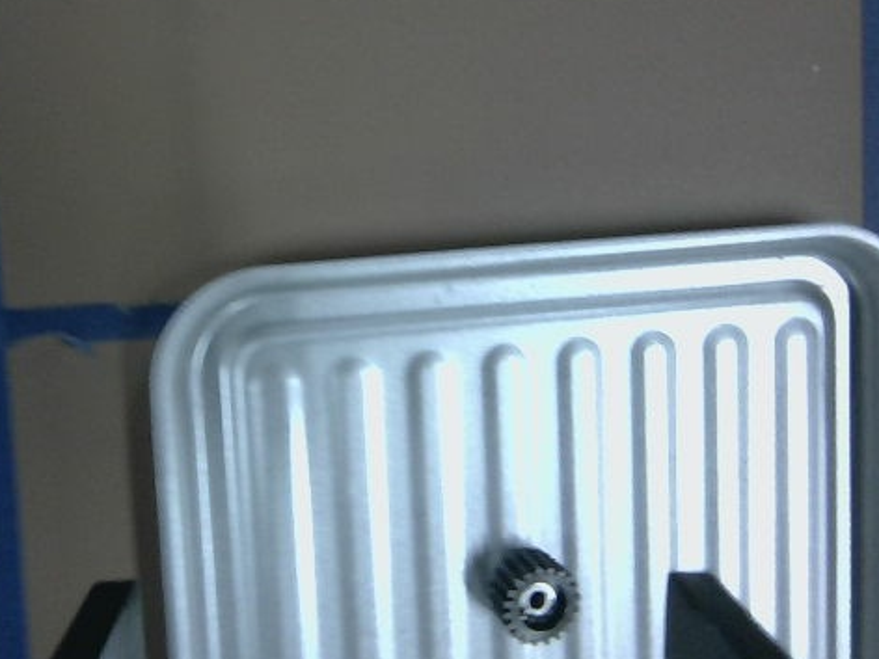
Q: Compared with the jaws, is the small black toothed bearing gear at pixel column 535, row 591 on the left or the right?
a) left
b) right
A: b
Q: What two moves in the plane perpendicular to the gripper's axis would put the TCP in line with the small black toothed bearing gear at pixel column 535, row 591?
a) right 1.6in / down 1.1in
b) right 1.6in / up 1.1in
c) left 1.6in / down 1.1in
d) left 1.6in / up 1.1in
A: a
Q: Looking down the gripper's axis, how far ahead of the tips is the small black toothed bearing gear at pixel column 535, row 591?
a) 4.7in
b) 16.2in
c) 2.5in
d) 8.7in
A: c
